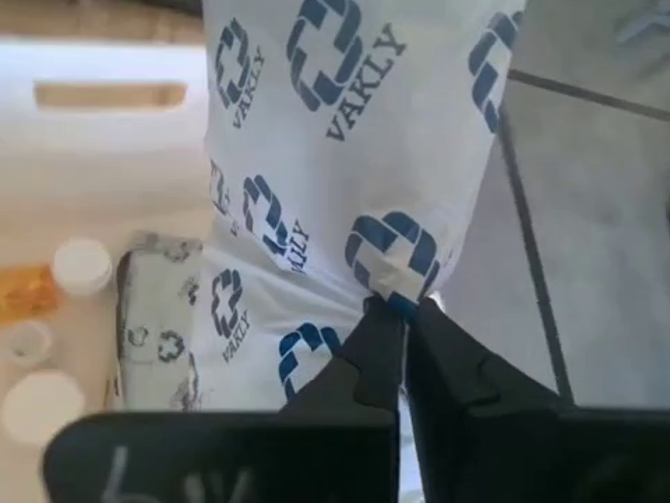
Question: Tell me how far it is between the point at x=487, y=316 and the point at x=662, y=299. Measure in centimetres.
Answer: 115.6

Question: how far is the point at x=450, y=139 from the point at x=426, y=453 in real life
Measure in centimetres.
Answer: 6.0

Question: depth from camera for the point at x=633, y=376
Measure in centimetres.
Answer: 197.7

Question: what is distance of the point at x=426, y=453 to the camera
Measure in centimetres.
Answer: 7.5

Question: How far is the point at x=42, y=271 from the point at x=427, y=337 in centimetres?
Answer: 37.7

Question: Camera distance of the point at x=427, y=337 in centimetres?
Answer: 8.3

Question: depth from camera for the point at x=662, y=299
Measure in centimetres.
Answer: 220.1

